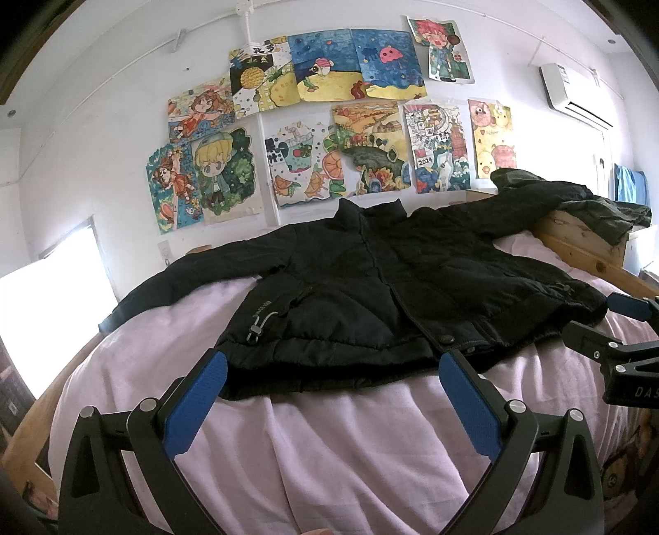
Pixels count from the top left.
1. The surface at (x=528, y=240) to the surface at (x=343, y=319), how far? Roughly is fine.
21in
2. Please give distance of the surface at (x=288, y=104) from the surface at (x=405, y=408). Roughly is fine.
37in
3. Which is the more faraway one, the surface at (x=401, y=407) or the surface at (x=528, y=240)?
the surface at (x=528, y=240)
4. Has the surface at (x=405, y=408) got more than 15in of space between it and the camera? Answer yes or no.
no
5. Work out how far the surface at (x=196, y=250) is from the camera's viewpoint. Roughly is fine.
35in
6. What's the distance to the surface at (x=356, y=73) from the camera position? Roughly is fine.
28in
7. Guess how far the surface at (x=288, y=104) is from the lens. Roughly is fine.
29in
